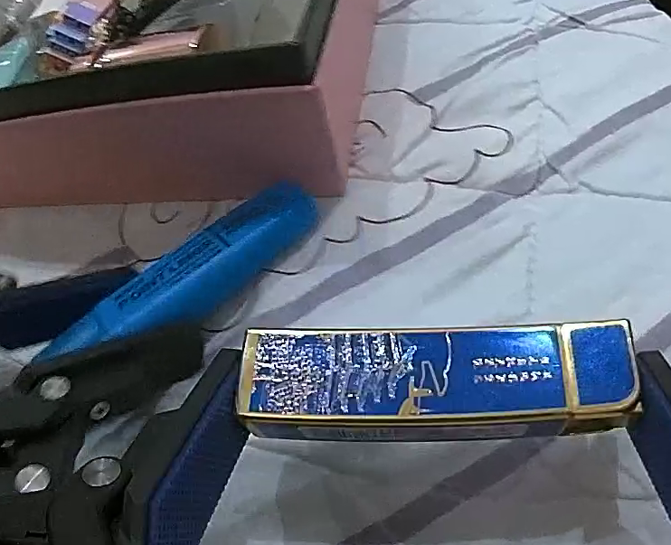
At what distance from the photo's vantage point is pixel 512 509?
0.388 feet

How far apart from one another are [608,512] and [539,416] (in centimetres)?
4.6

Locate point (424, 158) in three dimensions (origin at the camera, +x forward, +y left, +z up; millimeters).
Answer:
(183, -30, 38)

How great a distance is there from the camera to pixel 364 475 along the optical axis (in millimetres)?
130

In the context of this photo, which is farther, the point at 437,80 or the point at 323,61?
the point at 437,80

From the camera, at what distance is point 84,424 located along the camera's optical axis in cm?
11.8

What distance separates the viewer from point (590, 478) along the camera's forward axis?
0.384ft

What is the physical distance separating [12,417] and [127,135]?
0.333 ft

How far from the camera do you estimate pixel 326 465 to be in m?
0.13

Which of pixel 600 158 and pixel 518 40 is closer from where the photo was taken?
pixel 600 158

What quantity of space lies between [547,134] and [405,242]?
0.07 m

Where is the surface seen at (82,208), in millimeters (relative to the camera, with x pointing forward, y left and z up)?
(204, 101, 23)

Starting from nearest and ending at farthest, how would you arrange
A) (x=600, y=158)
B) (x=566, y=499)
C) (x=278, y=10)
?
1. (x=566, y=499)
2. (x=600, y=158)
3. (x=278, y=10)

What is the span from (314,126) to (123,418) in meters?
0.10

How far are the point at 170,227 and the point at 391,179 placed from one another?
0.257ft

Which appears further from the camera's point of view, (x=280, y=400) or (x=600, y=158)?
(x=600, y=158)

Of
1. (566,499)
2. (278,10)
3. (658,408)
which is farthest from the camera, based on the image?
(278,10)

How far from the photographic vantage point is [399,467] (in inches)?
5.11

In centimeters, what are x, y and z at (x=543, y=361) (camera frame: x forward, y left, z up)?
(9.8, -3.8, -1.7)

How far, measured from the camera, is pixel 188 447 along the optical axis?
8.4 centimetres

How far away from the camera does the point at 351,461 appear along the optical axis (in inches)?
5.24

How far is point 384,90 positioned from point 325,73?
59mm

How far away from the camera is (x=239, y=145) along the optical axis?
0.555 feet
